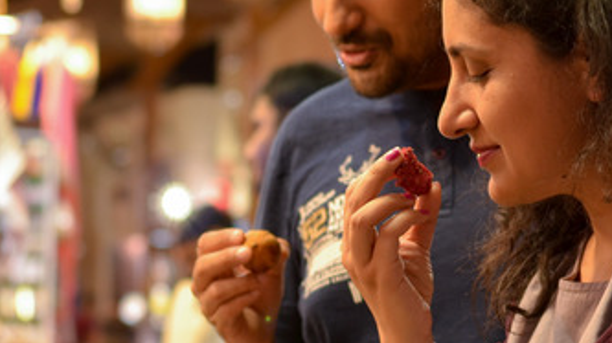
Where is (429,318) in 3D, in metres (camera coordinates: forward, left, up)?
(1.69, -0.14, -0.17)

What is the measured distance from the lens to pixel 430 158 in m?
2.05

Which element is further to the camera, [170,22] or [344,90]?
[170,22]

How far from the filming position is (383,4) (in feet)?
6.66

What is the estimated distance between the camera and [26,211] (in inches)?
370

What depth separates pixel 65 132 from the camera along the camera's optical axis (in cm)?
1056

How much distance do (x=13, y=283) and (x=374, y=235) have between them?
7715 millimetres

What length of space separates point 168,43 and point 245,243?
11.7 meters

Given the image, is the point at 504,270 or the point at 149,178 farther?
the point at 149,178

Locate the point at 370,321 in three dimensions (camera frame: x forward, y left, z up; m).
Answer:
(2.03, -0.09, -0.21)

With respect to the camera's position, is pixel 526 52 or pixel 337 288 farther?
pixel 337 288

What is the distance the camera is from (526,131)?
4.95ft

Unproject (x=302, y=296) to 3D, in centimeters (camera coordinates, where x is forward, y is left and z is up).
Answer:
(215, 1, -19)

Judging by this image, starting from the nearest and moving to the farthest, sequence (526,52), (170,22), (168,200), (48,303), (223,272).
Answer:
1. (526,52)
2. (223,272)
3. (48,303)
4. (170,22)
5. (168,200)

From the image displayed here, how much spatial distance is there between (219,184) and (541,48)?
758 inches

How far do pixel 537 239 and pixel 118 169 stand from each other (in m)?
28.0

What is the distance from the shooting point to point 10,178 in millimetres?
8279

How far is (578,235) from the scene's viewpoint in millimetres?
1667

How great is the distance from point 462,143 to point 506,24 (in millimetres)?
543

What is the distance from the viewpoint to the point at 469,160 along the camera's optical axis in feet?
6.67

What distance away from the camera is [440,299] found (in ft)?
6.47

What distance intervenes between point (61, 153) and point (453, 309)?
28.5 ft

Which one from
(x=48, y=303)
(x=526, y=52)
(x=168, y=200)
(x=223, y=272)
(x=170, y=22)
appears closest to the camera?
(x=526, y=52)
